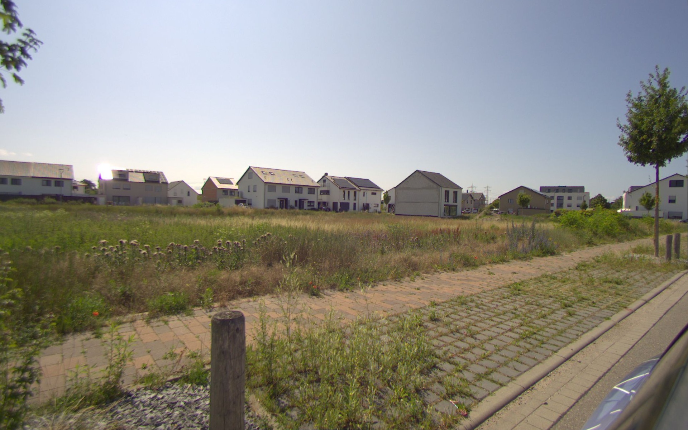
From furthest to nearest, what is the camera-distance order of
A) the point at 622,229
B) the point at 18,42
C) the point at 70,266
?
the point at 622,229 → the point at 70,266 → the point at 18,42

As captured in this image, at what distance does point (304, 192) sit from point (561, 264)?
236 feet

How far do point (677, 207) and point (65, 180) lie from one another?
12433cm

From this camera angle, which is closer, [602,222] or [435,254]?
[435,254]

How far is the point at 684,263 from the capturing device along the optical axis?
402 inches

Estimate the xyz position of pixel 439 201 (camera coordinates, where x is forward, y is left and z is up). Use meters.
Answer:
(71.32, -20.11, 1.84)

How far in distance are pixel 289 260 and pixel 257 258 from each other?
0.67 m

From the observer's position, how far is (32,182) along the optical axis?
250ft

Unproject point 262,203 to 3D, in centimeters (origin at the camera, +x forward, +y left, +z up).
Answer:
(7356, 1588, 143)

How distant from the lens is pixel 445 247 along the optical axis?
9777mm

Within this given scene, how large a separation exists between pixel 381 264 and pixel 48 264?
18.2 feet

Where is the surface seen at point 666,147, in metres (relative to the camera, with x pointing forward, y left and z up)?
(11.46, -10.53, 1.97)

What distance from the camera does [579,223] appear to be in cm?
1916

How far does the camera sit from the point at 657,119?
11.5 m

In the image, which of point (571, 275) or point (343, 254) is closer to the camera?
point (343, 254)

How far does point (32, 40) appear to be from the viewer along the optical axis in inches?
68.1

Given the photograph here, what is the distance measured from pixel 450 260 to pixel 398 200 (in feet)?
236

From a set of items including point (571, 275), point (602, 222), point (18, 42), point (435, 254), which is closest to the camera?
point (18, 42)

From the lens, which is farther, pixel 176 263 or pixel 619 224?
pixel 619 224

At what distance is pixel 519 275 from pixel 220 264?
638 cm

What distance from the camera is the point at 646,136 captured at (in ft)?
39.2

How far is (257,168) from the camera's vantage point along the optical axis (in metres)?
77.7

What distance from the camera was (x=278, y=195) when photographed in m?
75.6
